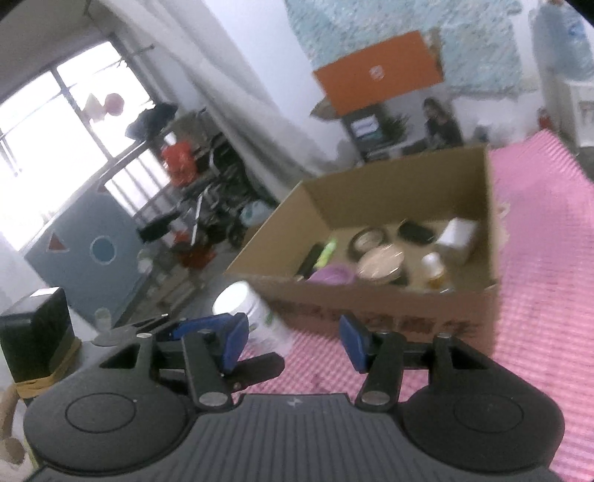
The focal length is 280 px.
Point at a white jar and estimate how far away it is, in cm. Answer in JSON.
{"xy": [256, 318], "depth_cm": 30.7}
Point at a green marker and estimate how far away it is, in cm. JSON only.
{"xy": [327, 252], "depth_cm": 44.1}
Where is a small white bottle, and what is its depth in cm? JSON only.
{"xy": [432, 269], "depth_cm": 21.0}
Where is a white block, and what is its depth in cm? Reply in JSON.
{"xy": [457, 237], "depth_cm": 29.0}
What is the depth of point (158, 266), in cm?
208.7
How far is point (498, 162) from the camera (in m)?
0.37
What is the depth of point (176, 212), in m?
1.72
